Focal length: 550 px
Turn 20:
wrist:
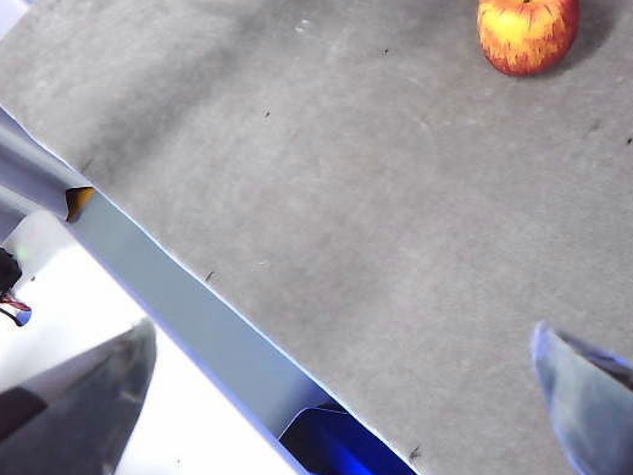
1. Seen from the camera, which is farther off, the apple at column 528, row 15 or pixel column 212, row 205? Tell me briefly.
The more distant is pixel column 212, row 205.
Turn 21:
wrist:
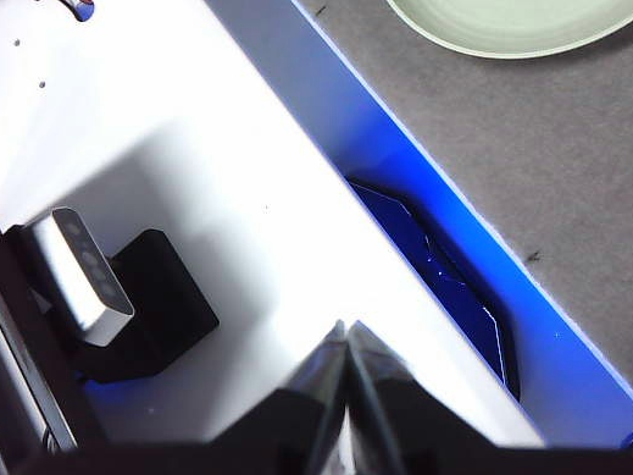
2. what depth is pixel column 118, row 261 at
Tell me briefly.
Pixel column 118, row 261 sits about 0.390 m away.
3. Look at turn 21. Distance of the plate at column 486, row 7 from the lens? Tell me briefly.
Maybe 0.335 m.
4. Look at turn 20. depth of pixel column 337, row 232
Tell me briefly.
Pixel column 337, row 232 sits about 0.425 m away.
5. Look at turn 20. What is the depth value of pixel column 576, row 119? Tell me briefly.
Estimated at 0.378 m.
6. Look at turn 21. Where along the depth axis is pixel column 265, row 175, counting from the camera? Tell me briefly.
0.377 m, roughly.
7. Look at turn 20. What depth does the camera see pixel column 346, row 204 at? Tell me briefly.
I'd say 0.432 m.
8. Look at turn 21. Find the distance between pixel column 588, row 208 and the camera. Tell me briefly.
Roughly 0.305 m from the viewpoint.
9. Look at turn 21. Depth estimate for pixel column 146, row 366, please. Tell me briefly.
It's roughly 0.373 m from the lens.
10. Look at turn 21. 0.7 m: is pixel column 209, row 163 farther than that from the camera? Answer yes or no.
no
